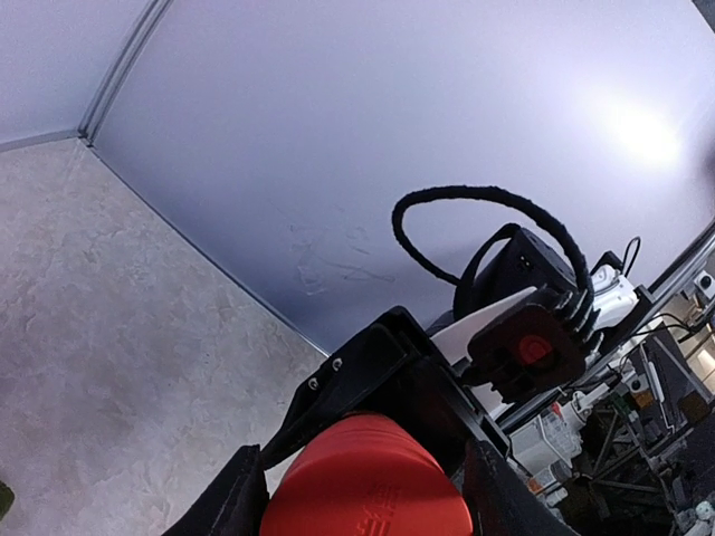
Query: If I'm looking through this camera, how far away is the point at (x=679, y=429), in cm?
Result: The point at (x=679, y=429) sits about 244.1cm away.
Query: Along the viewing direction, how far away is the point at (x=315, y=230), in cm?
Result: 65.4cm from the camera.
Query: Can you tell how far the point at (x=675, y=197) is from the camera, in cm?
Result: Looks like 55.2cm.
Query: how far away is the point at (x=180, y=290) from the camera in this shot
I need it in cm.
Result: I'd estimate 50.7cm.
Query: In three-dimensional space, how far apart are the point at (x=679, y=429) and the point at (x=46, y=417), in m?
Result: It comes to 3.989m.
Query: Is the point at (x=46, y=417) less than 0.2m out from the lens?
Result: no
